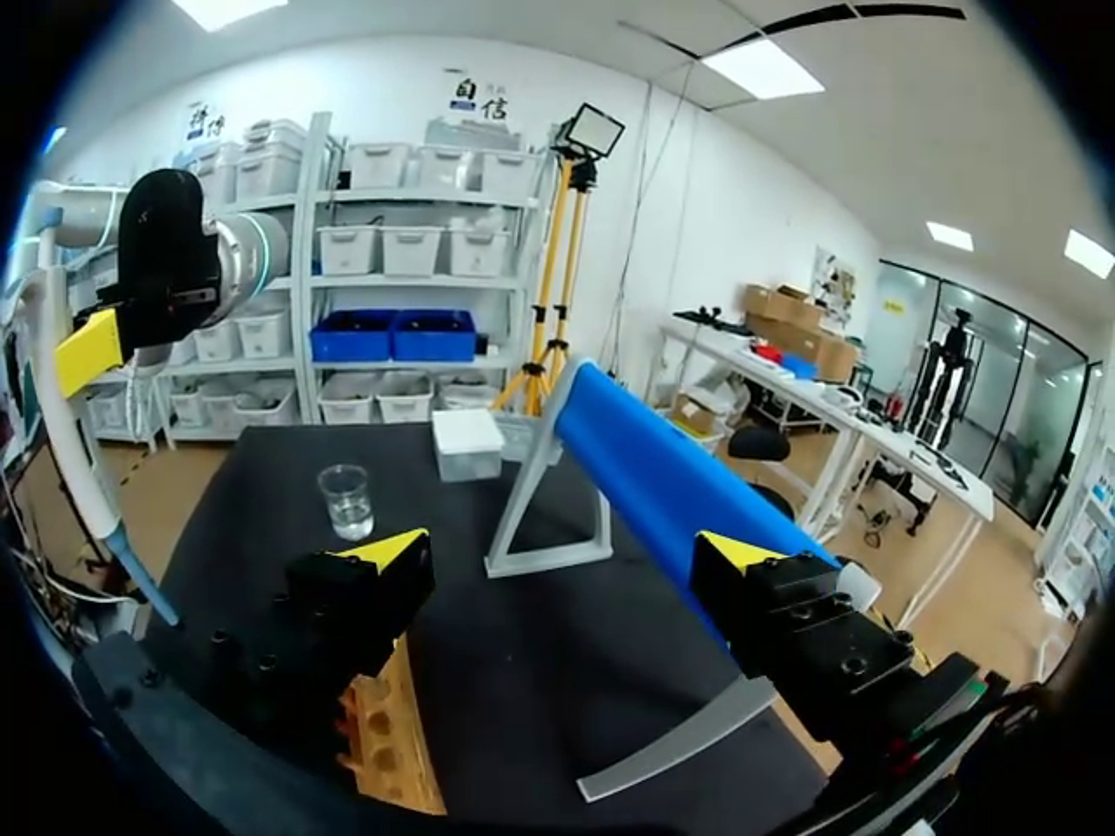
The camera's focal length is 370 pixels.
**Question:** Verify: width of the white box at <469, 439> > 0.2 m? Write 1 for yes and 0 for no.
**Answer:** 0

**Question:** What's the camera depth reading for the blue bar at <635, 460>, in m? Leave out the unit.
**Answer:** 0.235

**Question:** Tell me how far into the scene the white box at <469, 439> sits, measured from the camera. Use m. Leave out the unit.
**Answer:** 0.569

